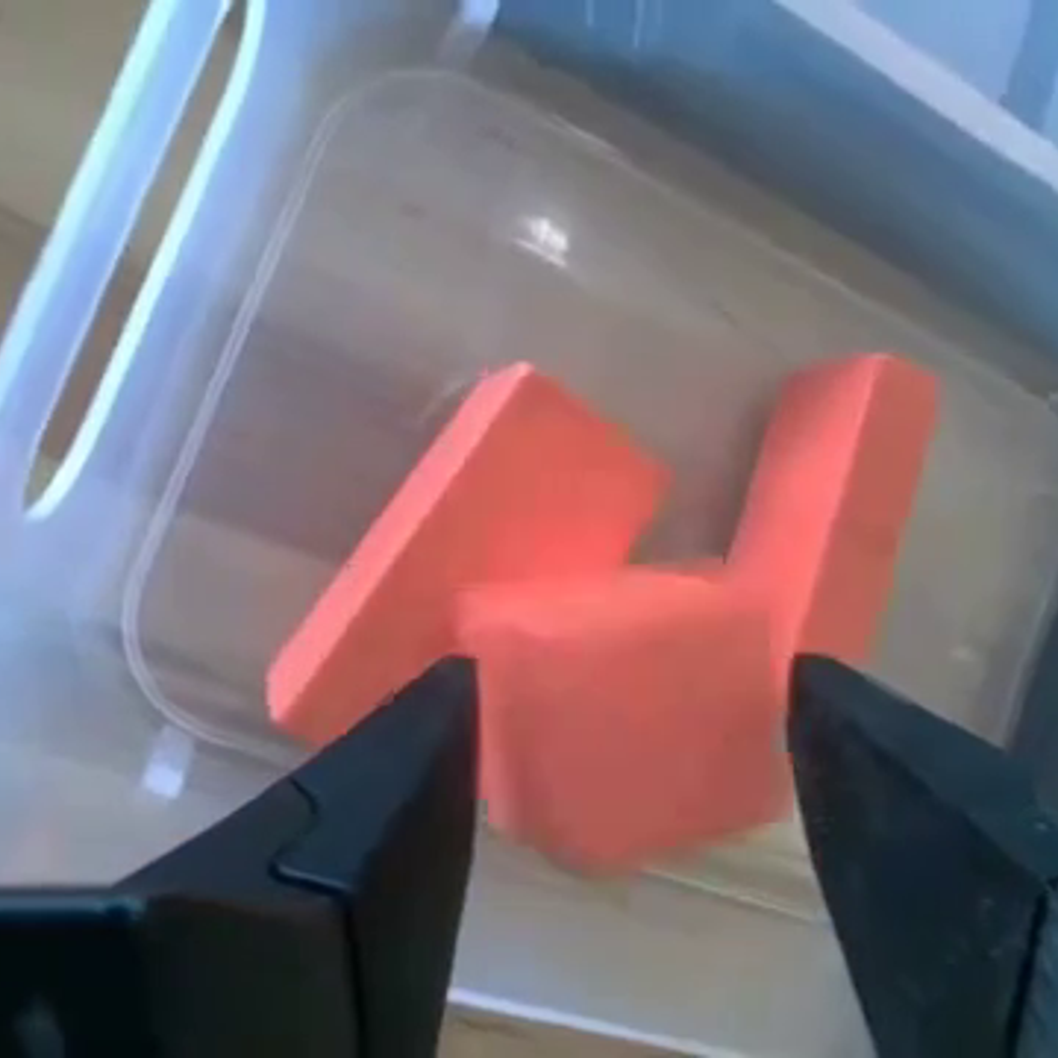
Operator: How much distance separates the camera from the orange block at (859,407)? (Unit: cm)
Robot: 15.8cm
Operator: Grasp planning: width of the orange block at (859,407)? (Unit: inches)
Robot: 1.1in
